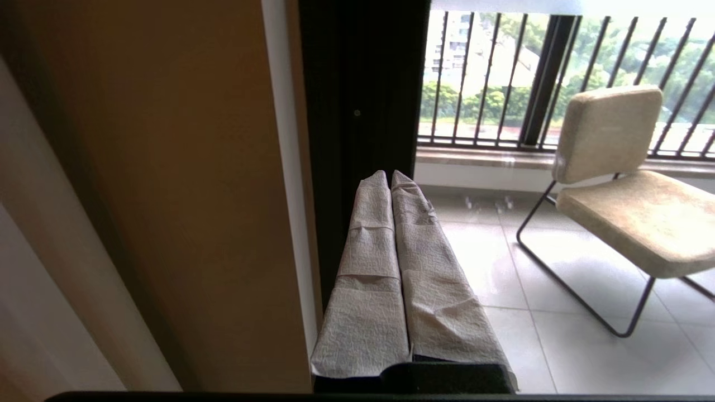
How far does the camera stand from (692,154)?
202.3cm

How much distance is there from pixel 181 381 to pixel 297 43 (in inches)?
20.34

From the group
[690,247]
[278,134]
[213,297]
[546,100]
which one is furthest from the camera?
[546,100]

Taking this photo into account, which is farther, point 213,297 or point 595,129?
point 595,129

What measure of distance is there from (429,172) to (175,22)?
1.965 m

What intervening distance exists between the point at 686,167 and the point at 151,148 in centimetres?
257.6

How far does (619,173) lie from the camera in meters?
1.760

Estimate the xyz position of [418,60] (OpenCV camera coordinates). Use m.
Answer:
(0.068, -0.165, 0.396)

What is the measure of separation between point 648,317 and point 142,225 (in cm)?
186.1

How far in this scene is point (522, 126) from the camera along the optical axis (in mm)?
2069

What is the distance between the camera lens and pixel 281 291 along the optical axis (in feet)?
1.419

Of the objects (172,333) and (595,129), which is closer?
(172,333)

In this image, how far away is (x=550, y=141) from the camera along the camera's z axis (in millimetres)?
2106

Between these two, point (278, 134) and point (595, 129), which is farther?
point (595, 129)

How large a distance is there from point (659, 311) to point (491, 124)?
3.858 feet

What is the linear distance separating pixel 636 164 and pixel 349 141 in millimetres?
1847

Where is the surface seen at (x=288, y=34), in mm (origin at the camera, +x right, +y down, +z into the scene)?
(-61, -162, 331)

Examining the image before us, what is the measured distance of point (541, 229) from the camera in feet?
6.440

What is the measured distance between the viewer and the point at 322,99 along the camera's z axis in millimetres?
373

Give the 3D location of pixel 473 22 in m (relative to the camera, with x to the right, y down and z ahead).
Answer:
(0.574, -0.932, 1.783)

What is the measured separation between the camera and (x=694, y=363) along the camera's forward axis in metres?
1.341

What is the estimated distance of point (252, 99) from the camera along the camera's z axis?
11.89 inches

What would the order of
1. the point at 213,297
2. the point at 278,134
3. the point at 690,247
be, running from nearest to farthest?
the point at 278,134 < the point at 213,297 < the point at 690,247
